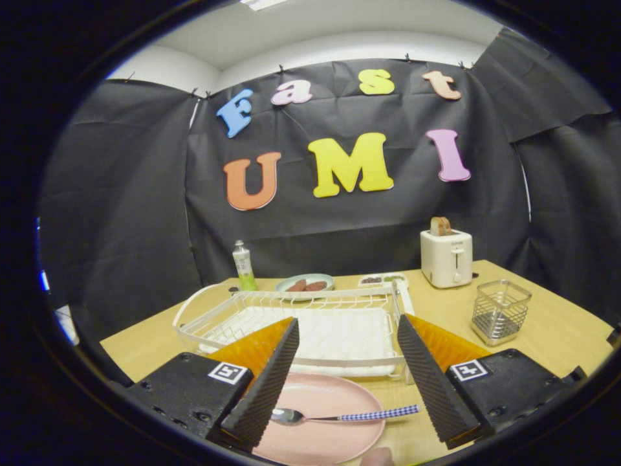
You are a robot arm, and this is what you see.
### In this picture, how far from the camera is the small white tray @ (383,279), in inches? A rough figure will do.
26 in.

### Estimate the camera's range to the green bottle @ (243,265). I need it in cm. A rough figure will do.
68 cm.

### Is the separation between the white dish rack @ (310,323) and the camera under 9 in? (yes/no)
No.

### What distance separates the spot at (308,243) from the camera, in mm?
924 mm.

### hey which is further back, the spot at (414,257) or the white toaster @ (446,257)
The spot at (414,257).

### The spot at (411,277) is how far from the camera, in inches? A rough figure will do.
25 in.

